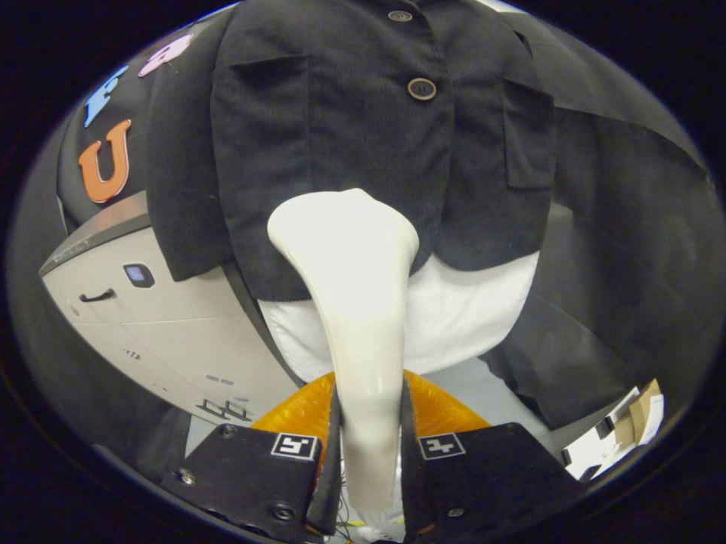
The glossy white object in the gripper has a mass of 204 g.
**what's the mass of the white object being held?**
204 g

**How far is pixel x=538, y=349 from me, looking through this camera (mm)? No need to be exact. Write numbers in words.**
seven hundred thirteen millimetres

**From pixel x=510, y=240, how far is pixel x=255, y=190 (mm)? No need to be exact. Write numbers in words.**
two hundred fifty-one millimetres

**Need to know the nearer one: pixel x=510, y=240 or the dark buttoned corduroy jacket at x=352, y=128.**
the dark buttoned corduroy jacket at x=352, y=128

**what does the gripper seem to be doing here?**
Gripping a glossy white object

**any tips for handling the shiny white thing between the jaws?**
Grip firmly but gently, smooth surface may slip

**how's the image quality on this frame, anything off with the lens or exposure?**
Wide fisheye view with dark corners, and the glossy white object looks a bit overexposed.

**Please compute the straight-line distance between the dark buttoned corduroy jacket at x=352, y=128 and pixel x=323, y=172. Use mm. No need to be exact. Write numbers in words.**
forty-six millimetres

